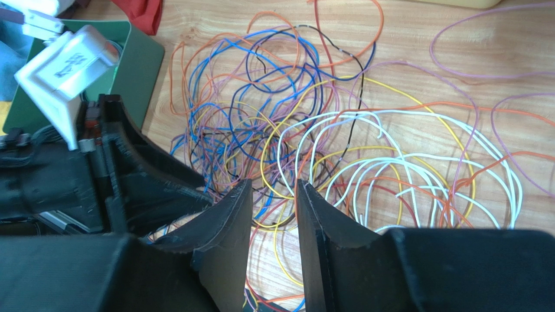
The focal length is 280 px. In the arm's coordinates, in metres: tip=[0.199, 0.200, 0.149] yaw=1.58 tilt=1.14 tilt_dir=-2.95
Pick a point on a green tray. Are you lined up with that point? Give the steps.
Green tray: pixel (128, 81)
Where the gripper would land, going straight down: (328, 201)
Offset right in the picture ≈ -0.236 m
Offset up in the picture ≈ 0.154 m
Picture right, in the arm's axes = (cos(yaw), sin(yaw)) = (cos(1.58), sin(1.58)) = (-0.009, 1.000)
Picture up, in the arm's axes = (-sin(yaw), cos(yaw)) = (-1.000, -0.009)
Move = offset right × picture right + offset up × picture up = -0.236 × (-0.009, 1.000) + 0.154 × (-1.000, -0.009) = (-0.152, -0.237) m
New position = tip + move = (0.199, 0.200) + (-0.152, -0.237) = (0.047, -0.037) m
Distance to move = √((-0.152)² + (-0.237)²) = 0.282 m
Lined up (within 0.02 m)? 0.282 ≥ 0.02, so no
